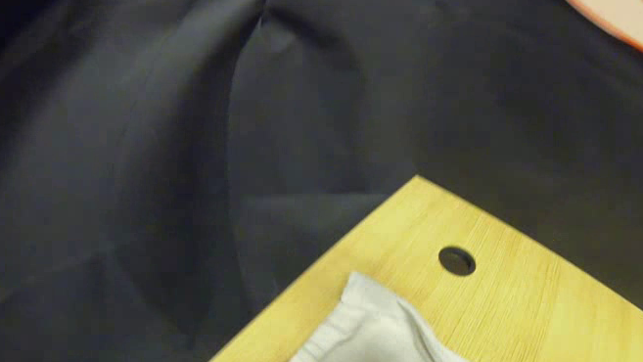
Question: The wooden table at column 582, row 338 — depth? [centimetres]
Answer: 27.7 centimetres, roughly.

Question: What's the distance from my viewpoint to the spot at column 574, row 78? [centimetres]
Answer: Close to 26.5 centimetres.

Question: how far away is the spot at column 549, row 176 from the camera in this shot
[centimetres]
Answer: It's about 36.2 centimetres away.

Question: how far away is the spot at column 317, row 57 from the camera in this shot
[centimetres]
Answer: Around 43.8 centimetres.

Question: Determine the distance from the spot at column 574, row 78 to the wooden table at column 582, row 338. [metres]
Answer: Best guess: 0.415 metres.

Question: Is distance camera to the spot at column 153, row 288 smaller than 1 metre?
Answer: Yes

